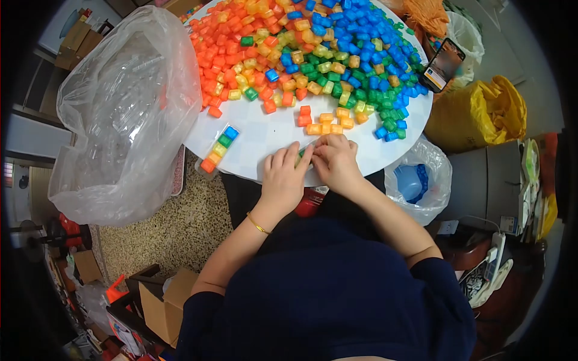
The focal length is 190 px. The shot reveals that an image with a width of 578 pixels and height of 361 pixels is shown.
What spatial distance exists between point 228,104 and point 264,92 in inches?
3.41

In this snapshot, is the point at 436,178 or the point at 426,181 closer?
the point at 436,178

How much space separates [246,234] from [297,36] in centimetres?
38.5

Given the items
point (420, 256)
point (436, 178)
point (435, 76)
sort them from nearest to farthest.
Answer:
point (420, 256)
point (435, 76)
point (436, 178)

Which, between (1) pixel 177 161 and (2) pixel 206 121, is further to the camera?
(1) pixel 177 161

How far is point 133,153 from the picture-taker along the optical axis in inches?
12.83

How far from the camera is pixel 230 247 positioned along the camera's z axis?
0.292m

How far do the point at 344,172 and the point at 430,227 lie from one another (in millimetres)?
833

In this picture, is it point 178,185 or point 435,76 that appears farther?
point 178,185

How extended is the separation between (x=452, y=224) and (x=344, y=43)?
0.967m

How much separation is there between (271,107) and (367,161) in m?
0.234

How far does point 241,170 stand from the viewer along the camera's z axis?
36.7 cm

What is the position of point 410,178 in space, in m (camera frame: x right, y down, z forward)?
(0.556, 0.011, 0.708)

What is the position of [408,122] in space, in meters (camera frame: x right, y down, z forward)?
(0.297, -0.134, 0.370)

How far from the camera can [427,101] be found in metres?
0.378

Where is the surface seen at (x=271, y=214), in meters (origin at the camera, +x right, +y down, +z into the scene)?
(-0.028, 0.065, 0.311)

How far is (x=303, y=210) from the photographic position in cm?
55.9

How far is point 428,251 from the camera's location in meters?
0.238

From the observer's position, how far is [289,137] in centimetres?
37.4

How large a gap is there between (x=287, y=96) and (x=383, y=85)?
0.217m

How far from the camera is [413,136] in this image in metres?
0.370

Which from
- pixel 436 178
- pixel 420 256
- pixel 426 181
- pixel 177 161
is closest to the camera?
pixel 420 256

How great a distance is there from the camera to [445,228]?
69.2 cm
